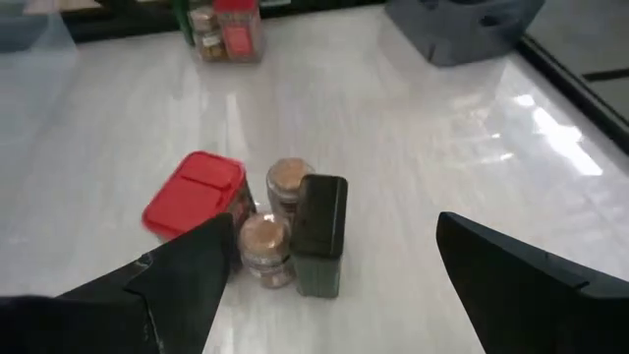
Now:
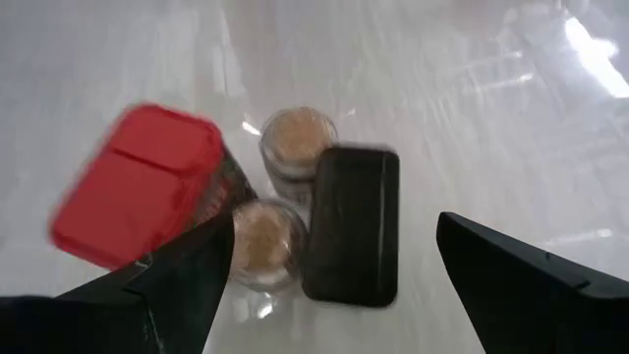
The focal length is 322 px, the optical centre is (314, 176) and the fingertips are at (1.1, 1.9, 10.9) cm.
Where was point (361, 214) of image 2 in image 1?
[323, 212]
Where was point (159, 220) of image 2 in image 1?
[208, 214]
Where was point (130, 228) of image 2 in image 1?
[190, 218]
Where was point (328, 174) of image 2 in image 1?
[306, 190]
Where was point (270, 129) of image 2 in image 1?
[273, 169]
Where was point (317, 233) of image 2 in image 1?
[297, 225]
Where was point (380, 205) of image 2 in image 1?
[335, 207]
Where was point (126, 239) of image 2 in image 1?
[188, 224]
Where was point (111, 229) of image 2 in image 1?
[180, 218]
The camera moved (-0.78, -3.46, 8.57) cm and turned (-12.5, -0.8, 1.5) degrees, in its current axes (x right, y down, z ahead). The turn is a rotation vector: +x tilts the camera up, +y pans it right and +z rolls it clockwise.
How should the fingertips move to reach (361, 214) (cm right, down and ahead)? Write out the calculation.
Same point in image 1: (323, 212)
Lens distortion: small
Corrected for the turn = (323, 212) rotated by (12.5, 0.8, -1.5) degrees = (328, 141)
Shift in y = 141 − 214 = -73 px
Pixels from centre = 141 − 176 = -35 px
Depth = (focal length × move down − pixels from centre × move ahead) ÷ shift = (322 × (-3.46) − (-35) × 8.57) ÷ (-73) = (-1114.12 − (-299.95)) ÷ (-73) = -814.17 ÷ (-73) = 11.2 cm
Right of the camera = (x − centre x) × depth ÷ focal length = (361 − 314) × 11.2 ÷ 322 = 1.6 cm
Down from the camera = (y − centre y) × depth ÷ focal length = (214 − 176) × 11.2 ÷ 322 = 1.3 cm
From the fingertips = (right, down, depth) − fingertips = (1.6, 1.3, 11.2) − (1.1, 1.9, 10.9) = (0.5, -0.6, 0.3) cm
Between the fingers? yes
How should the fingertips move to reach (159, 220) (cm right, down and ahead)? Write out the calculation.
Same point in image 1: (208, 214)
Lens distortion: small
Corrected for the turn = (208, 214) rotated by (12.5, 0.8, -1.5) degrees = (213, 146)
Shift in y = 146 − 220 = -74 px
Pixels from centre = 146 − 176 = -30 px
Depth = (focal length × move down − pixels from centre × move ahead) ÷ shift = (322 × (-3.46) − (-30) × 8.57) ÷ (-74) = (-1114.12 − (-257.1)) ÷ (-74) = -857.02 ÷ (-74) = 11.6 cm
Right of the camera = (x − centre x) × depth ÷ focal length = (159 − 314) × 11.6 ÷ 322 = -5.6 cm
Down from the camera = (y − centre y) × depth ÷ focal length = (220 − 176) × 11.6 ÷ 322 = 1.6 cm
From the fingertips = (right, down, depth) − fingertips = (-5.6, 1.6, 11.6) − (1.1, 1.9, 10.9) = (-6.7, -0.3, 0.7) cm
Between the fingers? no
